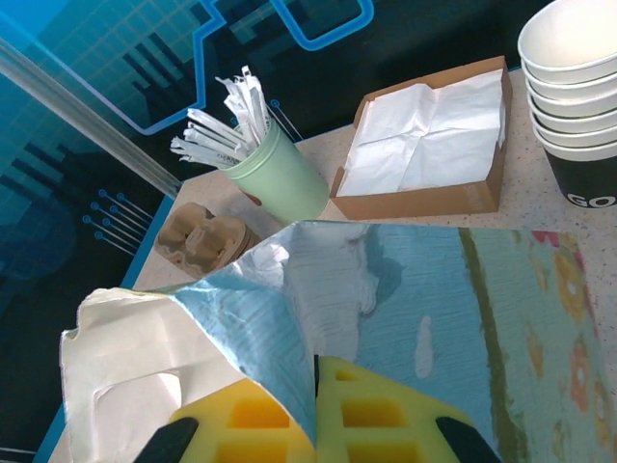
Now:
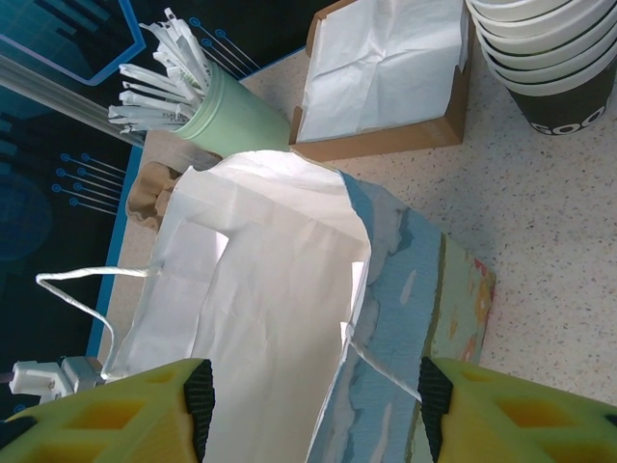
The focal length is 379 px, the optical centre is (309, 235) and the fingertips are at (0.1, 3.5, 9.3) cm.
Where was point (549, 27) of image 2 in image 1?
[598, 91]
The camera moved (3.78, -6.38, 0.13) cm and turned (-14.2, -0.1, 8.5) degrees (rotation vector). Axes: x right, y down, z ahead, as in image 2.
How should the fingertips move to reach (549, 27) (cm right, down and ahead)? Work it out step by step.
Same point in image 1: (598, 91)
Lens distortion: small
Without the rotation = (598, 91) rotated by (14.2, 0.1, -8.5) degrees = (609, -82)
Shift in y = -82 − 27 = -109 px
Pixels from centre = -82 − 235 = -317 px
Depth = (focal length × move down − pixels from centre × move ahead) ÷ shift = (379 × (-6.38) − (-317) × 0.13) ÷ (-109) = (-2418.02 − (-41.21)) ÷ (-109) = -2376.81 ÷ (-109) = 21.8 cm
Right of the camera ≈ 14.0 cm
Down from the camera ≈ -12.1 cm
Offset = (right, down, depth) − fingertips = (14.0, -12.1, 21.8) − (0.1, 3.5, 9.3) = (13.9, -15.6, 12.5) cm
Is that point where the fingertips would close? no
